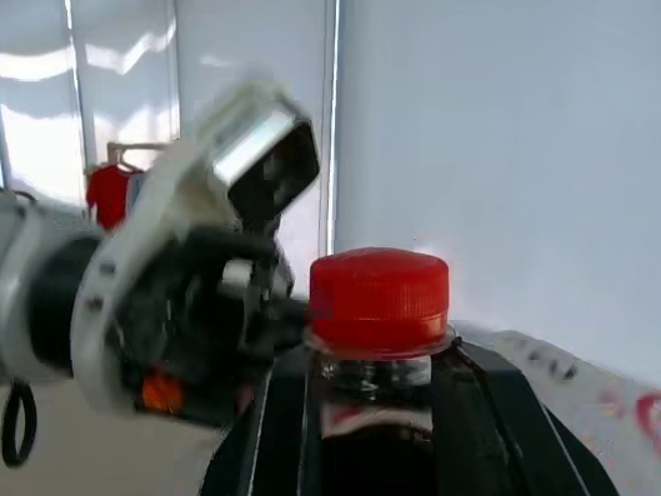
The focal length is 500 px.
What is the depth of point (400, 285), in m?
0.082
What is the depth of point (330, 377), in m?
0.086
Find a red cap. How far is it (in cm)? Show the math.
Location: (376, 299)
Edge pixels: (310, 302), (447, 302)
Apparent span = 447 - 310 = 137 px
Real span ≈ 2.4 cm
Distance = focal length × real span / apparent span = 500 × 2.4 / 137 = 8.8 cm
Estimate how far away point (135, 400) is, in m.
0.163
